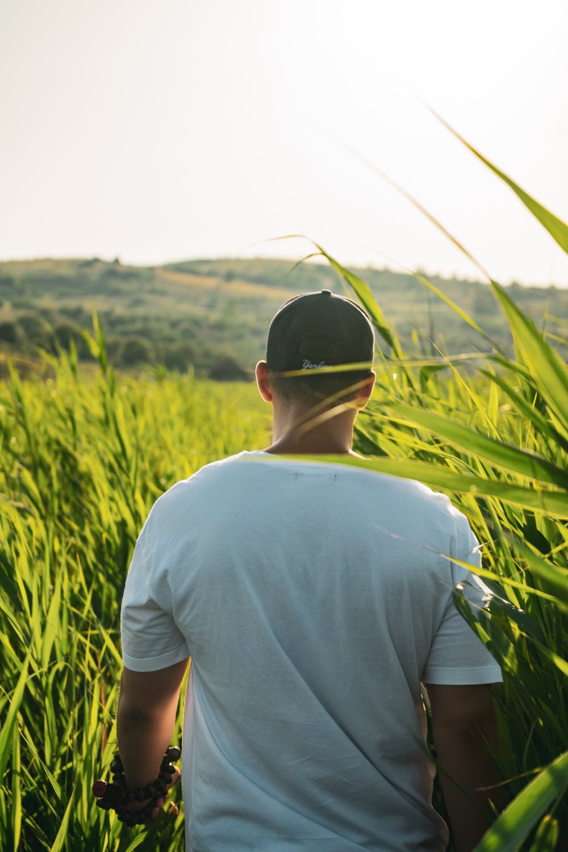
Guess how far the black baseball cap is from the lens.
1.66 m
